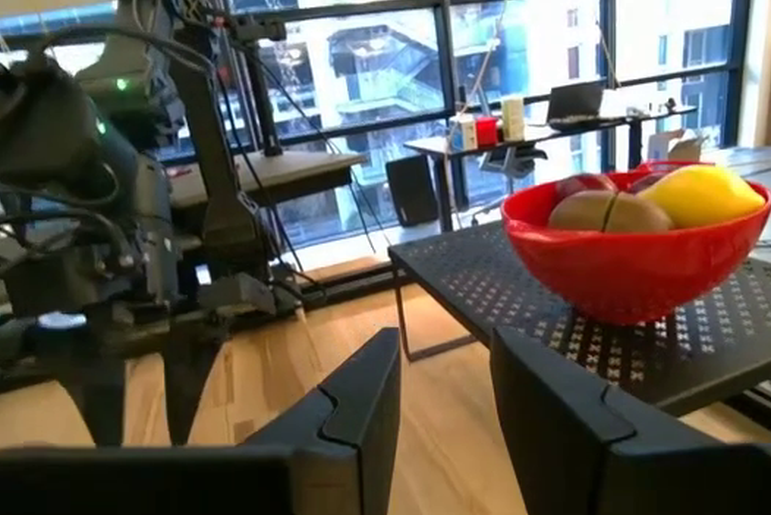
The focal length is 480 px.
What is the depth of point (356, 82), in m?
3.508
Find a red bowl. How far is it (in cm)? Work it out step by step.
Pixel: (625, 275)
Opposite edges: (518, 253), (749, 253)
Size in pixels = 749 - 518 = 231 px
Real size ≈ 12.1 cm
Distance = focal length × real size / size in pixels = 480 × 12.1 / 231 = 25.1 cm
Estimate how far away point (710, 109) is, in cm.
443.9
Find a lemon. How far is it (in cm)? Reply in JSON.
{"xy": [702, 194], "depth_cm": 25.5}
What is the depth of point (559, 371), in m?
0.080
